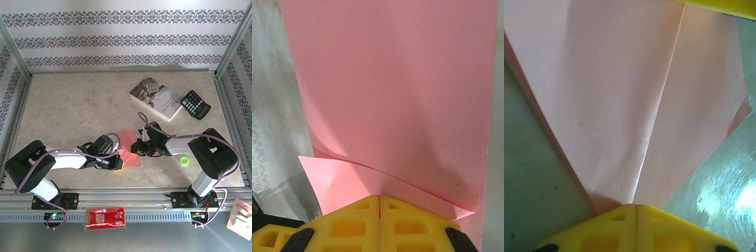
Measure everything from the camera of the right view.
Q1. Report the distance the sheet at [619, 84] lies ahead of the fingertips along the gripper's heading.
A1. Around 0.4 in to go.

